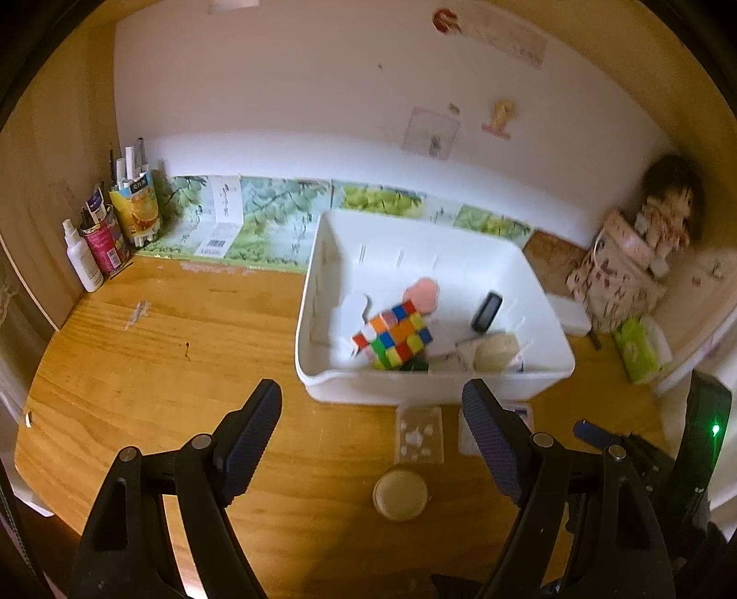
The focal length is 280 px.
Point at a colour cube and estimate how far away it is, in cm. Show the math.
Position in the image: (395, 335)
Edges: (368, 355), (422, 319)
Span in the image = √((422 − 368)² + (355 − 319)²) = 65 px
Physical span ≈ 7.0 cm
Distance from the camera = focal length × physical span ÷ span in the image = 280 × 7.0 ÷ 65 = 30.2 cm
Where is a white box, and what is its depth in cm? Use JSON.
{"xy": [372, 254], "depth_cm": 42.1}
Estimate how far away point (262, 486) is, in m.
0.21
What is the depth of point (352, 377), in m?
0.22
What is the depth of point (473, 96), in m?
0.29
